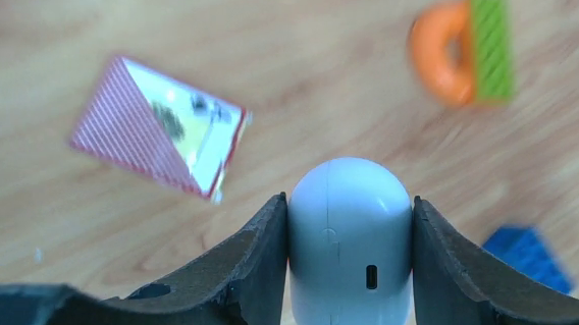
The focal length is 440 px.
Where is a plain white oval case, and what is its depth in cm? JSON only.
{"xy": [350, 205], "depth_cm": 12.6}
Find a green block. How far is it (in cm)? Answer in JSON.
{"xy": [490, 29], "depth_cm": 37.1}
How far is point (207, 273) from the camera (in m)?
0.085
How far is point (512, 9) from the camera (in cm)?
42.5
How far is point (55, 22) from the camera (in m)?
0.285
